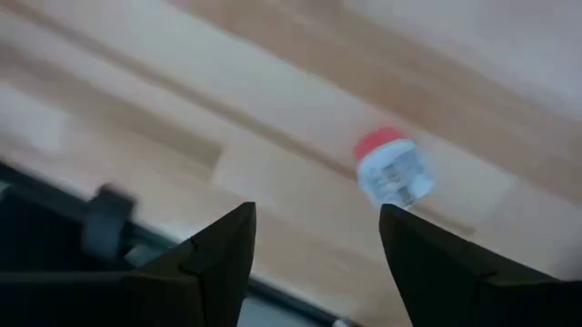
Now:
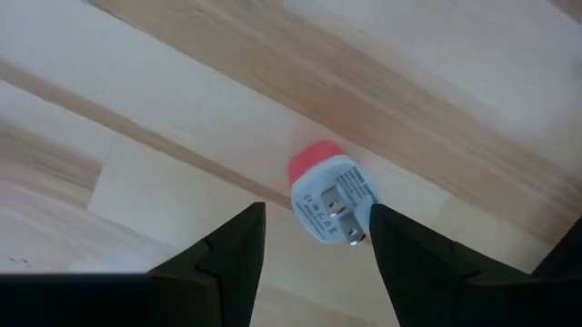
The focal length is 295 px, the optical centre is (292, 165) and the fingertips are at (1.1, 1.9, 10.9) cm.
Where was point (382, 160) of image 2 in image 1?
[442, 142]
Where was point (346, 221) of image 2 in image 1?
[403, 191]
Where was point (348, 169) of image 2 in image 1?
[407, 151]
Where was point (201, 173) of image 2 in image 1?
[290, 154]
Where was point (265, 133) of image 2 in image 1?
[339, 119]
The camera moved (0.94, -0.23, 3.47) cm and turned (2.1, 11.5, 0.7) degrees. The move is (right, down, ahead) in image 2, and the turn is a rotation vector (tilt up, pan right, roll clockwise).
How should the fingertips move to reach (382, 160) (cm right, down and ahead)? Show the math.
Match in image 1: (442, 142)
Lens distortion: small
Without the rotation = (442, 142) rotated by (-2.1, -11.5, -0.7) degrees = (373, 153)
Parallax in x = 373 - 382 = -9 px, too small to triangulate
Depth by eye ≈ 13.6 cm
Right of the camera = (x - centre x) * depth / focal length = (382 - 292) * 13.6 / 295 = 4.1 cm
Down from the camera = (y - centre y) * depth / focal length = (160 - 165) * 13.6 / 295 = -0.2 cm
From the fingertips = (right, down, depth) - fingertips = (4.1, -0.2, 13.6) - (1.1, 1.9, 10.9) = (3.0, -2.1, 2.7) cm
Would closing now pinch that exact spot? no
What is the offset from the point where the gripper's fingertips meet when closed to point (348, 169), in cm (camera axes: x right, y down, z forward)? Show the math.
Match in image 1: (407, 151)
Lens distortion: small
Without the rotation = (407, 151) rotated by (-2.1, -11.5, -0.7) degrees = (343, 161)
Parallax in y = 161 - 169 = -8 px, too small to triangulate
Depth by eye ≈ 10.8 cm
Right of the camera = (x - centre x) * depth / focal length = (348 - 292) * 10.8 / 295 = 2.1 cm
Down from the camera = (y - centre y) * depth / focal length = (169 - 165) * 10.8 / 295 = 0.1 cm
From the fingertips = (right, down, depth) - fingertips = (2.1, 0.1, 10.8) - (1.1, 1.9, 10.9) = (1.0, -1.8, -0.1) cm
Would closing now pinch that exact spot? maybe
